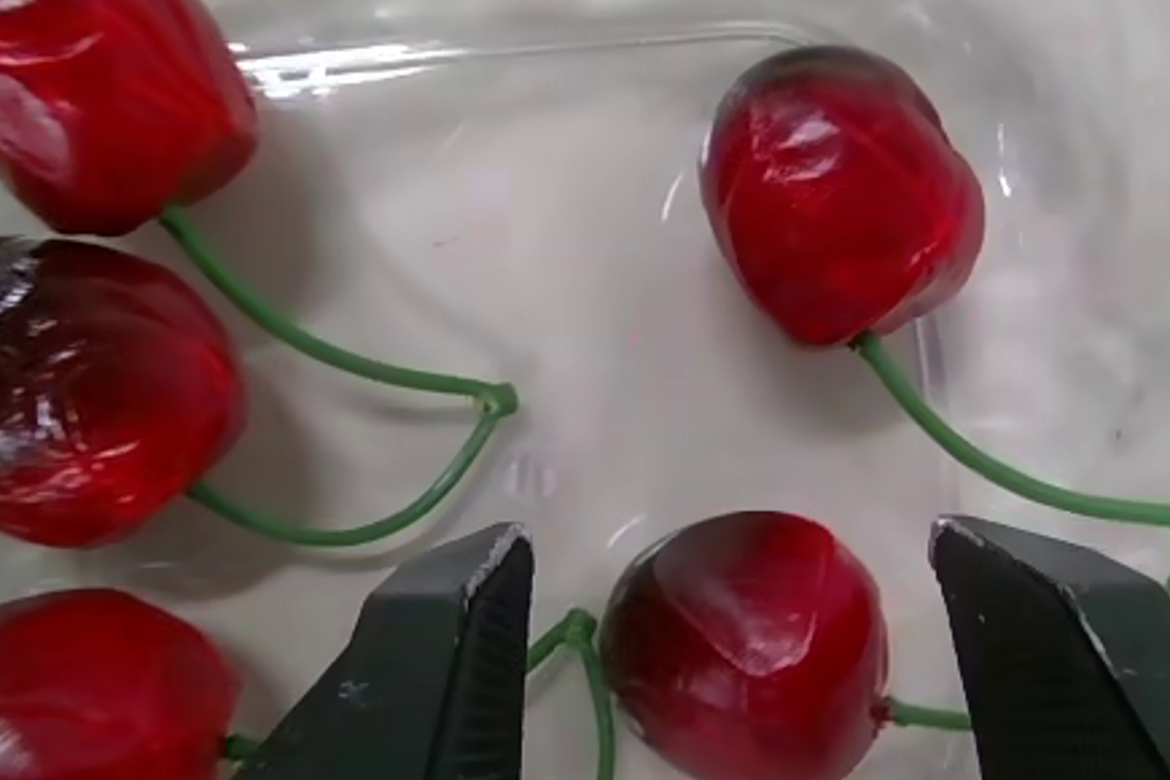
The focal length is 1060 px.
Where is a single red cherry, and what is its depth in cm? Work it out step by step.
Pixel: (751, 654)
Edge pixels: (616, 695), (886, 623)
Size in the image = sqrt((886 - 616)**2 + (695 - 623)**2) = 279 px
Real size ~ 2.8 cm
Distance from the camera = focal length * real size / size in the image = 1060 * 2.8 / 279 = 10.6 cm
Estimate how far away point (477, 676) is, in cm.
8.7
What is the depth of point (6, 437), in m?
0.095
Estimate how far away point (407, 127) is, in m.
0.123
